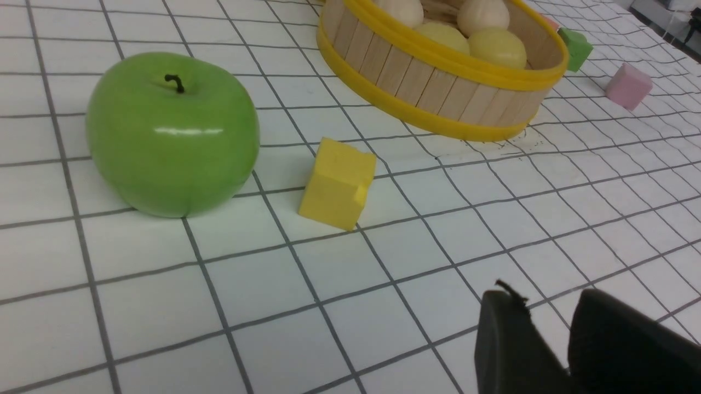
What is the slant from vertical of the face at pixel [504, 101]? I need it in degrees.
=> 4
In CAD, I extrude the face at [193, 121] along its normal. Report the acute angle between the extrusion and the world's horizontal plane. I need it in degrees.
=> 57
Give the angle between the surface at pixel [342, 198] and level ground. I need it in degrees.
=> 86
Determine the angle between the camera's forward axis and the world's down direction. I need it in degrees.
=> 49
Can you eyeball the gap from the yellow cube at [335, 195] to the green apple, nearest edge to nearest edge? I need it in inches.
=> 1.3
